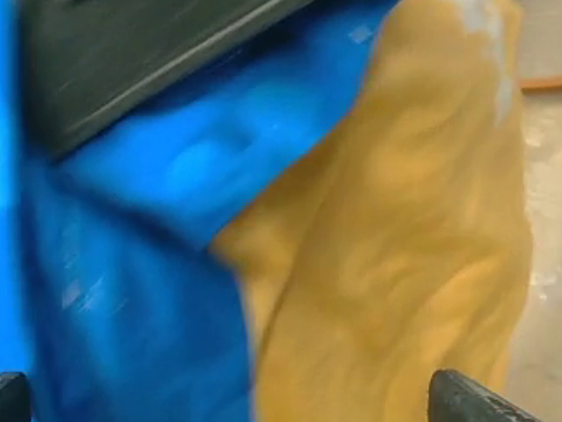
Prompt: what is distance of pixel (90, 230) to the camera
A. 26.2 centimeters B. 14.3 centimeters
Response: B.

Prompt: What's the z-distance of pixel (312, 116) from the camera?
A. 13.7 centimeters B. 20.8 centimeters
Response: A.

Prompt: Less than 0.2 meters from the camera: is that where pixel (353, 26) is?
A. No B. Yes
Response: B.

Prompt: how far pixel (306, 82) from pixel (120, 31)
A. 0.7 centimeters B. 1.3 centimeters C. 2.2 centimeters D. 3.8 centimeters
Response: D.

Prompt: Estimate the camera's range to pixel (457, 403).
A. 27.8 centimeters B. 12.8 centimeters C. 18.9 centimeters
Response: B.

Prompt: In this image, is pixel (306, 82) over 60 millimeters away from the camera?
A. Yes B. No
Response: A.

